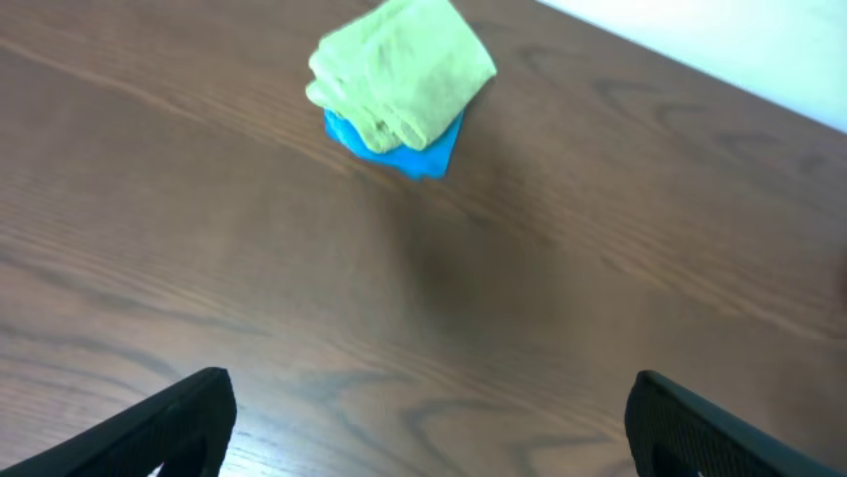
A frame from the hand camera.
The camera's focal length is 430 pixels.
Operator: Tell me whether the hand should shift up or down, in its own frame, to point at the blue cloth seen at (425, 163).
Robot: down
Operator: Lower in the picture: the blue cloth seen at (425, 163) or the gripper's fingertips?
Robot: the gripper's fingertips
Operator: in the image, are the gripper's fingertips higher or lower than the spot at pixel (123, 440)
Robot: higher
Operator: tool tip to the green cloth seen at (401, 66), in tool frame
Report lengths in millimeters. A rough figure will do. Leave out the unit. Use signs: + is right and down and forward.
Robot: [-25, -39, +372]
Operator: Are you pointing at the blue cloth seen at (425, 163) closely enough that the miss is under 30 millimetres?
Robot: nope
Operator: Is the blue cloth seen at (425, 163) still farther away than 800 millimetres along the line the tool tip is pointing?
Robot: nope
